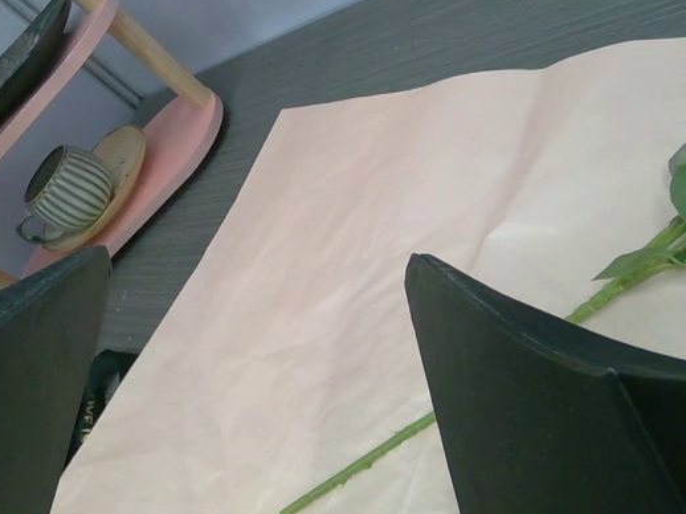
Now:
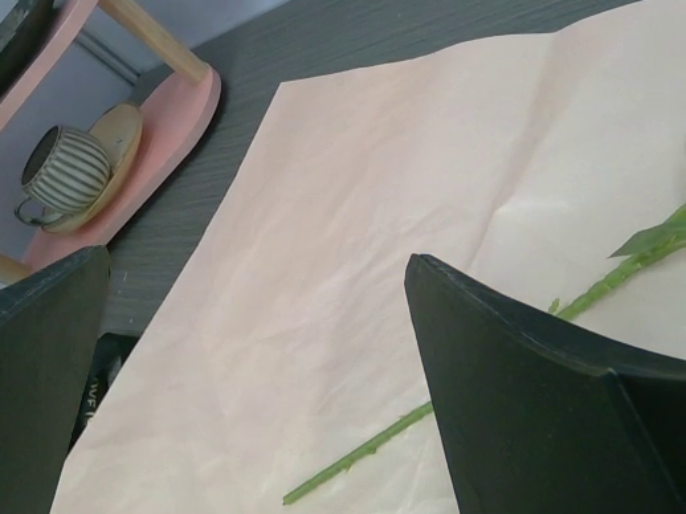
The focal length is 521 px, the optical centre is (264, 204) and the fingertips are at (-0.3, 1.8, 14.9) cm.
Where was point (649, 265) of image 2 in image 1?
[631, 288]
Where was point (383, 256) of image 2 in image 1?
[379, 277]
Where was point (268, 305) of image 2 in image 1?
[266, 323]
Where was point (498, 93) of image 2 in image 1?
[490, 124]
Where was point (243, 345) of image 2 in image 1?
[241, 362]
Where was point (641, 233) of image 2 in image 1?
[623, 257]
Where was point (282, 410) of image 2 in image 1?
[279, 426]
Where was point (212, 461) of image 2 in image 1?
[209, 477]
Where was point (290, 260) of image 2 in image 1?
[289, 280]
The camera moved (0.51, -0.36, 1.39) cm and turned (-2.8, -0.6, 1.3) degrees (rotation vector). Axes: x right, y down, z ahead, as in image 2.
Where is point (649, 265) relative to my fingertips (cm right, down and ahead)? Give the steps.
Same point in image 1: (631, 288)
Lens distortion: small
Without the rotation = (631, 288) rotated by (2.8, 0.6, -1.3) degrees = (638, 254)
Disparity in x = 638 − 649 = -11 px
Pixels from centre = 638 − 264 = 374 px
Depth = (focal length × move right − pixels from centre × move ahead) / disparity = (521 × 0.51 − 374 × 1.39) / (-11) = (265.71 − 519.86) / (-11) = -254.15 / (-11) = 23.1 cm
Right of the camera ≈ 17.4 cm
Down from the camera ≈ 2.7 cm
Offset = (right, down, depth) − fingertips = (17.4, 2.7, 23.1) − (-0.3, 1.8, 14.9) = (17.7, 0.9, 8.2) cm
Would the fingertips close on that exact spot? no
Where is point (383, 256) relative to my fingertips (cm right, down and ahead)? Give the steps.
Same point in image 1: (379, 277)
Lens distortion: small
Without the rotation = (379, 277) rotated by (2.8, 0.6, -1.3) degrees = (385, 249)
Disparity in y = 249 − 256 = -7 px, too small to triangulate
Depth by eye ≈ 34.0 cm
Right of the camera = (x − centre x) × depth / focal length = (383 − 264) × 34.0 / 521 = 7.8 cm
Down from the camera = (y − centre y) × depth / focal length = (256 − 204) × 34.0 / 521 = 3.4 cm
Offset = (right, down, depth) − fingertips = (7.8, 3.4, 34.0) − (-0.3, 1.8, 14.9) = (8.1, 1.6, 19.1) cm
Would the fingertips close on that exact spot? no
